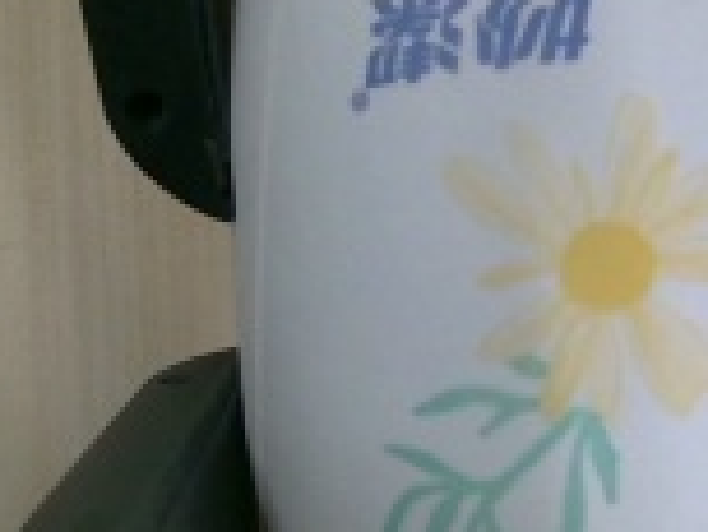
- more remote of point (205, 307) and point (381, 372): point (205, 307)
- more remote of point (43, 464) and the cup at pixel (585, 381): point (43, 464)
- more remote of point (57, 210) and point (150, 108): point (57, 210)
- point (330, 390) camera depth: 2.5 in
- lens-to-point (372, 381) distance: 2.4 in
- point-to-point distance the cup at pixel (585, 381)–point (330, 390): 0.6 in
